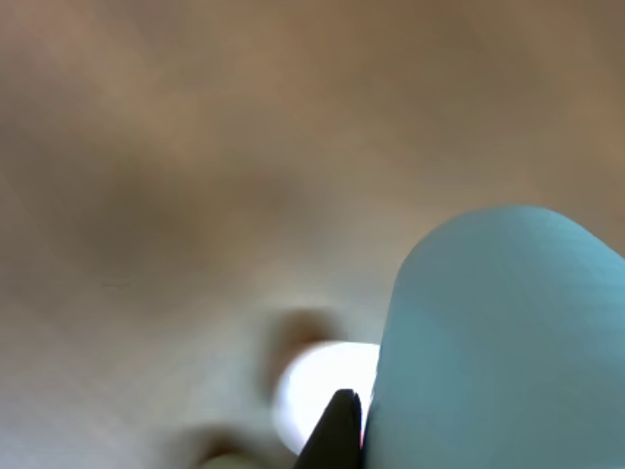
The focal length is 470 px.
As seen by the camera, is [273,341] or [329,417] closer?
[329,417]

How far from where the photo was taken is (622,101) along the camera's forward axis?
0.477 metres

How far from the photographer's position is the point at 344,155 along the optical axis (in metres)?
0.404

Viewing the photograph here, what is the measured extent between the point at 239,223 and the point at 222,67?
0.126 metres

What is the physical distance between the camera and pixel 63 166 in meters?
0.359

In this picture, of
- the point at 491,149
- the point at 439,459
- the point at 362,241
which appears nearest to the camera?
the point at 439,459

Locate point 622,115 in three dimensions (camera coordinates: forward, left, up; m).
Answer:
(0.475, -0.336, 0.130)

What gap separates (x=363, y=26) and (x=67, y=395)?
371 millimetres

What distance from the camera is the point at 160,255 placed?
366 millimetres

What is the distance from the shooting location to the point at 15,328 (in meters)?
0.342

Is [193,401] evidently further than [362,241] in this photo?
No

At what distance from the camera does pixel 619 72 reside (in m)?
0.479

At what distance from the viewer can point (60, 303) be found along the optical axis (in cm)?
34.9

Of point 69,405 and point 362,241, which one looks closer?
point 69,405

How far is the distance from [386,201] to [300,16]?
17.3 centimetres

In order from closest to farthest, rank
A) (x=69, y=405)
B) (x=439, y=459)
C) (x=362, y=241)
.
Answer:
(x=439, y=459) < (x=69, y=405) < (x=362, y=241)

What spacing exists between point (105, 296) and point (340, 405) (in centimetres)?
31.0

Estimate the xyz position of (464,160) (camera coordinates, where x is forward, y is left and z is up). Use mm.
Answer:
(428, -141, 69)

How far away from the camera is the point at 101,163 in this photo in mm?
364

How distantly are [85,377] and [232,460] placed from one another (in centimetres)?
12.0

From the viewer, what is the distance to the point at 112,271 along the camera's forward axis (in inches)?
14.10

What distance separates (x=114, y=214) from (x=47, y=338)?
0.312 feet

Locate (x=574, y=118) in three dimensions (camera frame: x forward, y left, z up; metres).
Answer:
(0.461, -0.272, 0.121)
